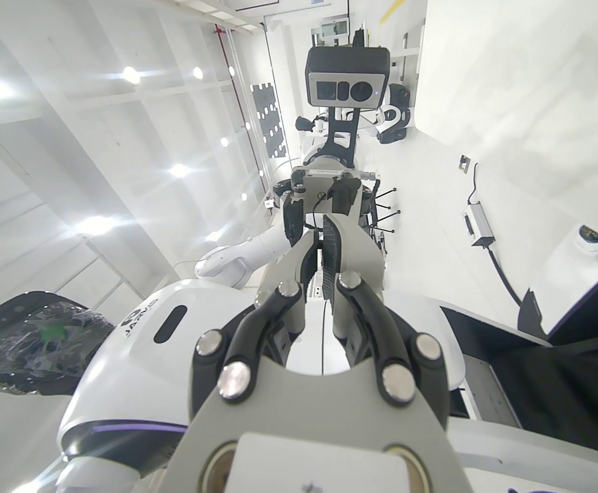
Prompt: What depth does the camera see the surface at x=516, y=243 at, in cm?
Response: The surface at x=516, y=243 sits about 103.3 centimeters away.

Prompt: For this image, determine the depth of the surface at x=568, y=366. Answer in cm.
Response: Depth: 39.8 centimeters.

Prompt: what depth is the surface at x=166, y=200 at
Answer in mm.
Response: The surface at x=166, y=200 sits about 4926 millimeters away.

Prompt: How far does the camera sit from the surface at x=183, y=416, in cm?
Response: Roughly 34.1 centimeters.

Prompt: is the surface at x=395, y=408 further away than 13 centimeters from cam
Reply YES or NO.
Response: NO.

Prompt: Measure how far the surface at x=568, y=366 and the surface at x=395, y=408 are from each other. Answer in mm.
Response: approx 646 millimeters

